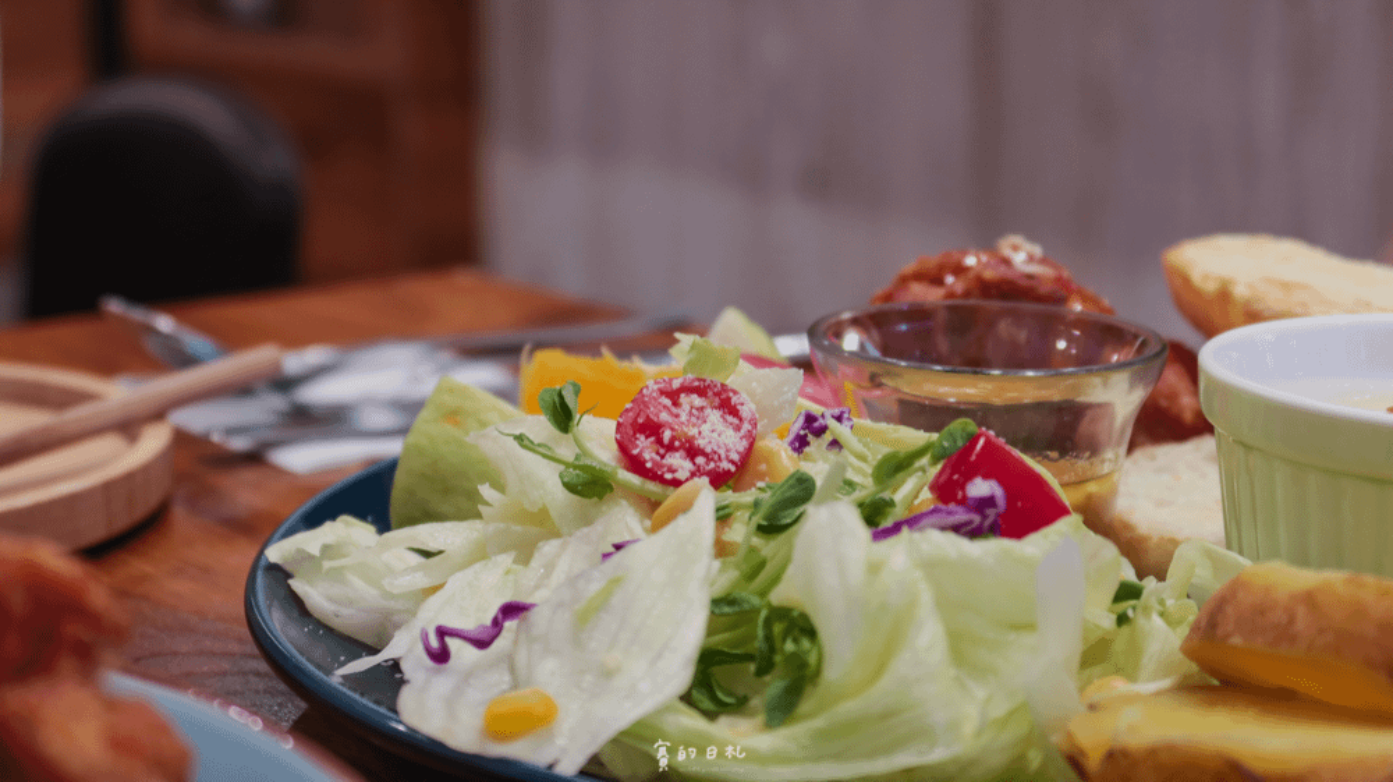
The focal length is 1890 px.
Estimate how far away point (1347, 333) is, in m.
0.362
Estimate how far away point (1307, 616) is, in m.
0.277
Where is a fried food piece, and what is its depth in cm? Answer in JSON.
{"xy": [1057, 289], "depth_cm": 42.4}
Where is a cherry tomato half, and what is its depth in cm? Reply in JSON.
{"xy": [687, 431], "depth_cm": 33.8}
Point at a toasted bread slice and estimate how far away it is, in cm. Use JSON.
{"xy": [1165, 503], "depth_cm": 38.5}
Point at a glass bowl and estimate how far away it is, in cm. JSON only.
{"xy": [1000, 378], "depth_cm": 35.6}
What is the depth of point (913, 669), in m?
0.291
